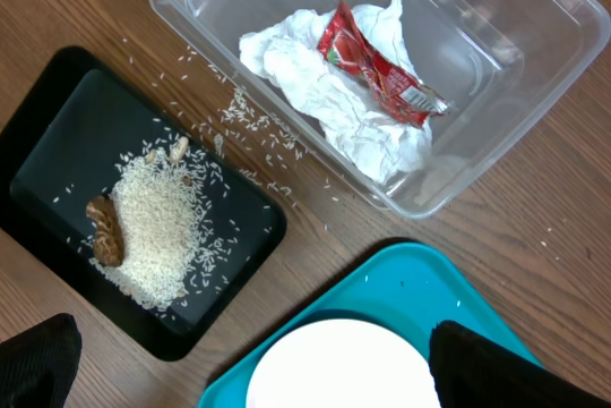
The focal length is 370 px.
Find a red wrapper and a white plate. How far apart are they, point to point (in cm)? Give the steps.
Red wrapper: pixel (407, 100), depth ≈ 30.0 cm
White plate: pixel (340, 363), depth ≈ 36.1 cm
Gap across the image ≈ 24.5 cm
Depth gap = 36.1 - 30.0 = 6.1 cm
Distance = √(gap across the image² + depth gap²) = √(24.5² + 6.1²) = 25.2 cm
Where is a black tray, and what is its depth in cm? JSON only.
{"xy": [80, 122], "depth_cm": 37.5}
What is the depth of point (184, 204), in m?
0.37
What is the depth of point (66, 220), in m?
0.38
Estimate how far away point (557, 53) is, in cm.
29.8
